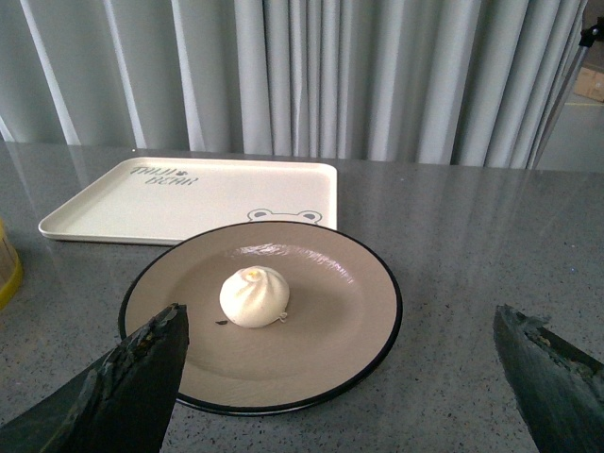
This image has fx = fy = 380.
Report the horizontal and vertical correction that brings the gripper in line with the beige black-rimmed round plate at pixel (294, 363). left by 0.014 m; down by 0.160 m
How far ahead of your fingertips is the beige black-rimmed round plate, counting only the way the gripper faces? 0.120 m
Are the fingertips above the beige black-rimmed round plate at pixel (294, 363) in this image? yes
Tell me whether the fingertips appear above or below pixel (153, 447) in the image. above
